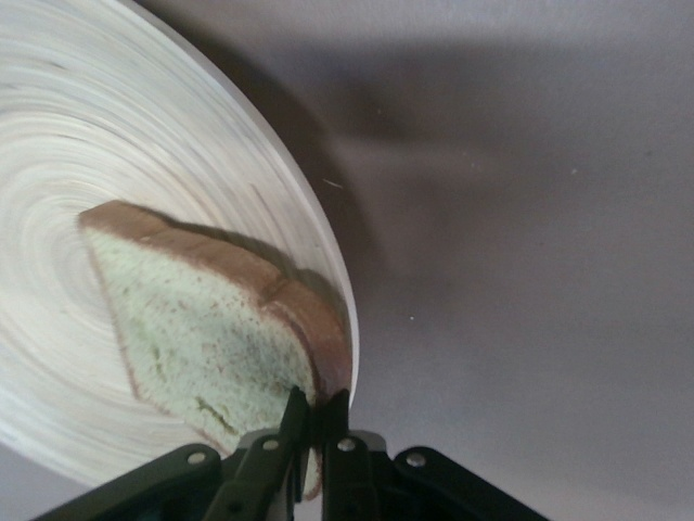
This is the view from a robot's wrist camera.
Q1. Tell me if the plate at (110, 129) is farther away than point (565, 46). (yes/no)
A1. yes

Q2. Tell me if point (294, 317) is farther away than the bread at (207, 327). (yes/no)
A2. no

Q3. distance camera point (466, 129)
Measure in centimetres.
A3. 16.5 centimetres

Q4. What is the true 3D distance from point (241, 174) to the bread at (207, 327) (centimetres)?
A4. 6.4 centimetres

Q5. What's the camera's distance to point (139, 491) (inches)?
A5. 3.8 inches

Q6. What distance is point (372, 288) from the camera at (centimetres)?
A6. 20.8 centimetres

